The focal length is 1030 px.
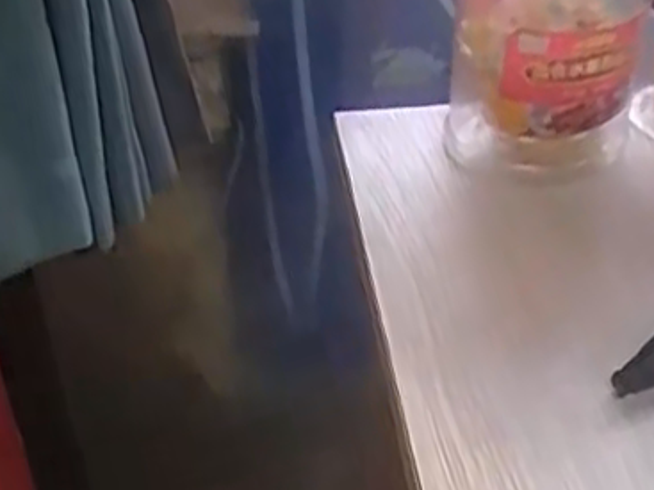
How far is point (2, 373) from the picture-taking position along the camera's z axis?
0.743 metres

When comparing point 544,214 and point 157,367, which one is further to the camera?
point 157,367

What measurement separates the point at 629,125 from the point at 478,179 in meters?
0.112

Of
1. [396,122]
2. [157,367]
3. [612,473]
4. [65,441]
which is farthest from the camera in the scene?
[157,367]

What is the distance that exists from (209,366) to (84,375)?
182 millimetres

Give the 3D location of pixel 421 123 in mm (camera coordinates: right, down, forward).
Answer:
(60, -78, 656)

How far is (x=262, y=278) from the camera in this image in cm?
141.0

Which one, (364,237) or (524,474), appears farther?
(364,237)

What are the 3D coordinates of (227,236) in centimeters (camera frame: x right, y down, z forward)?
(-12.6, -1.2, 135.2)

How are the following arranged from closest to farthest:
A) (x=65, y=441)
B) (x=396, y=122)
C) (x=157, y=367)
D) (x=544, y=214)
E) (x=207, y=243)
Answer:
(x=544, y=214) → (x=396, y=122) → (x=65, y=441) → (x=207, y=243) → (x=157, y=367)

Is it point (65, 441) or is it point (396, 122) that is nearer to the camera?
point (396, 122)

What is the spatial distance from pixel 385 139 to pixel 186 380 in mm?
956

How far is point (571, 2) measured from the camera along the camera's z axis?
0.566 meters

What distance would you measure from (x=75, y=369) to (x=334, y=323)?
37.8cm

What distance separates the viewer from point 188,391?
5.005 feet

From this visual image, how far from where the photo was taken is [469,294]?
0.551 metres

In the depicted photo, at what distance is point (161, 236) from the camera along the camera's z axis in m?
1.383

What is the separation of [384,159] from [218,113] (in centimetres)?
50.7

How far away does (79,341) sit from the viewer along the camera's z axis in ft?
4.996

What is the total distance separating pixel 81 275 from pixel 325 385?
1.243 feet

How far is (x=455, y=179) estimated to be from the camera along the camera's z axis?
0.627 m

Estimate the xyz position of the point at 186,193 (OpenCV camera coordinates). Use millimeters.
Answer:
(-170, -64, 1283)

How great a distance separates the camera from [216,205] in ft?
4.265
